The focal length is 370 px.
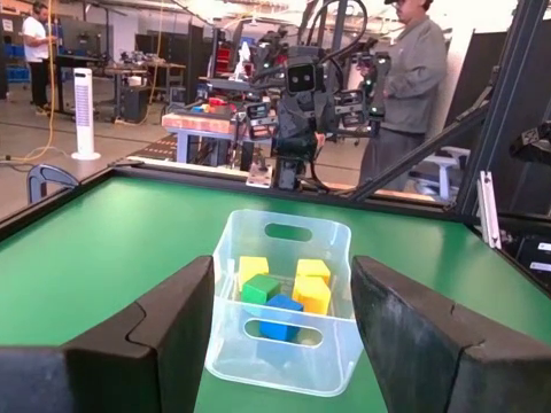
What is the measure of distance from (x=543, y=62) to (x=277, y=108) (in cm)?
319.9

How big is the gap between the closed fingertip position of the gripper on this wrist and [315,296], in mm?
278

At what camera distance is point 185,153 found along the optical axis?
72.14 inches

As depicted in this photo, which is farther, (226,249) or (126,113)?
(126,113)

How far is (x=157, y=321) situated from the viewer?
0.065m

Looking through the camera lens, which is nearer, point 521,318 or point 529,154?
point 521,318

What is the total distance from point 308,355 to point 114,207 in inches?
17.77

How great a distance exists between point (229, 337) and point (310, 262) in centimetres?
17.9

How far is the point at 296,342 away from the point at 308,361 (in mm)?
16

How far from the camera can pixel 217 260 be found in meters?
0.354

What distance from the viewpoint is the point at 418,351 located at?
73mm

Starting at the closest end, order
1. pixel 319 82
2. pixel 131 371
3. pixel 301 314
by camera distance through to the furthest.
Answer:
1. pixel 131 371
2. pixel 301 314
3. pixel 319 82

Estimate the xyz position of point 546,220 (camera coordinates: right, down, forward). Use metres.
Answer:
(0.555, 0.030, 0.791)

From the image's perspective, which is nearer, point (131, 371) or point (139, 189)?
point (131, 371)

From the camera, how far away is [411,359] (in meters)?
0.076

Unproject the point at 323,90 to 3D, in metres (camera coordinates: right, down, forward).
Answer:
(0.073, -0.180, 0.583)

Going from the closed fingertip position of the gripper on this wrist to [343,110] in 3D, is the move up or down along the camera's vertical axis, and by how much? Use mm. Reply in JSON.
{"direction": "up", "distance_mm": 167}

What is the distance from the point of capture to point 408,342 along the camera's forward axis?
0.250 feet

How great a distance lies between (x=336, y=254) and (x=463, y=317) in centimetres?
37.3

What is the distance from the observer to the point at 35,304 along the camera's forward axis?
1.143ft

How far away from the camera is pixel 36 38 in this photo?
4.044m

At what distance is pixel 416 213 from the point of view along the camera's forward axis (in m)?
0.762

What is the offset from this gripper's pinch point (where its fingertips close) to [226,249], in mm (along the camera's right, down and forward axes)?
(-57, 27, 297)

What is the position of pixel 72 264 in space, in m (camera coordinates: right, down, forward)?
(-0.241, 0.069, 0.425)

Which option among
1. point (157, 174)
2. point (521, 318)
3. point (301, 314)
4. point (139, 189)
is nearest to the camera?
point (301, 314)

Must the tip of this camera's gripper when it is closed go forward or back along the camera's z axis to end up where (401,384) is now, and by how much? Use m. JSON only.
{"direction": "back", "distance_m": 0.030}

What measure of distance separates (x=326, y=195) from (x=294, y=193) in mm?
65
